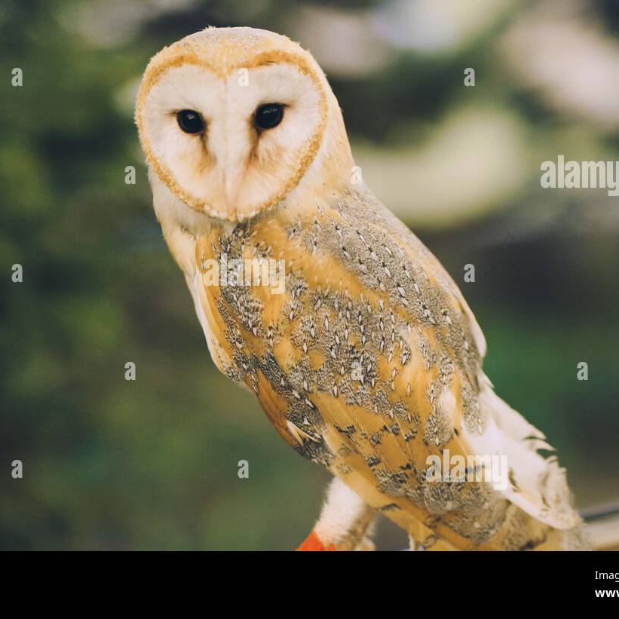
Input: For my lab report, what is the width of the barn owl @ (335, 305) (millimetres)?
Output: 121 mm
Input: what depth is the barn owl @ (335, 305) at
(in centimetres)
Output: 60.7 cm
